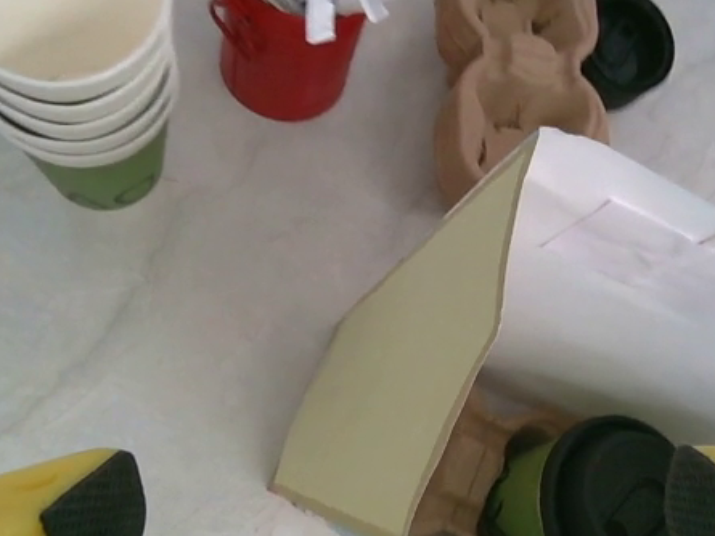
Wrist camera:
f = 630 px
I want to know how far pixel (495, 145) is from the bag at (665, 321). Reply in plain English.
Estimated: 216 millimeters.
Estimate the distance from the camera to the bag at (665, 321). Reply in plain English.
Roughly 235 millimeters from the viewpoint.
Give the depth of pixel (495, 145) relative to the camera. Reply in plain English.
It's roughly 422 millimeters from the lens.
Measure the straight-line distance from pixel (349, 456) to pixel (290, 185). Reply in plain English.
About 255 millimeters.
